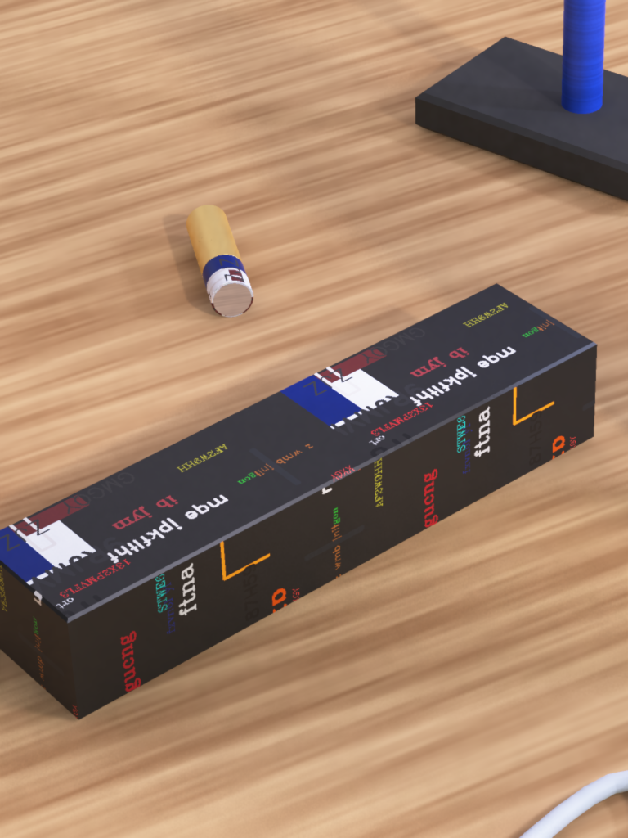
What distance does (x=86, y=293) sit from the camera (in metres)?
0.886

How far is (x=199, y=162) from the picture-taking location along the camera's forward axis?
953 mm

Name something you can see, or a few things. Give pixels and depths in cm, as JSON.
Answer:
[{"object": "box", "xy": [288, 495], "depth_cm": 73.3}]

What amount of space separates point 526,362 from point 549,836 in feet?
0.547

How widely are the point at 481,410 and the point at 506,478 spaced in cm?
3.2

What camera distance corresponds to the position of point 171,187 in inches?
36.98

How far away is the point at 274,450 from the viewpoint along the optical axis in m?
0.750

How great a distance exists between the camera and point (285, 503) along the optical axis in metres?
0.730

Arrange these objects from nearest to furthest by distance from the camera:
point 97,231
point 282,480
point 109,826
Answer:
point 109,826 < point 282,480 < point 97,231

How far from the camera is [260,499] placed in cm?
73.2

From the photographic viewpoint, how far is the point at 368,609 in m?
0.748

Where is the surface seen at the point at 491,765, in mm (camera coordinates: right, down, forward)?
(47, 92, 695)

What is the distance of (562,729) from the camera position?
27.77 inches

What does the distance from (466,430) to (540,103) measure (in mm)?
220

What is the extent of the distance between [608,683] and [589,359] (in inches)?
4.52

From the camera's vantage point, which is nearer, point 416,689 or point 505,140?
point 416,689

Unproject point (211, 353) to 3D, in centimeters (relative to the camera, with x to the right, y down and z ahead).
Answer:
(-3.3, -2.1, 85.5)

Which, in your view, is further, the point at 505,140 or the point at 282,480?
the point at 505,140
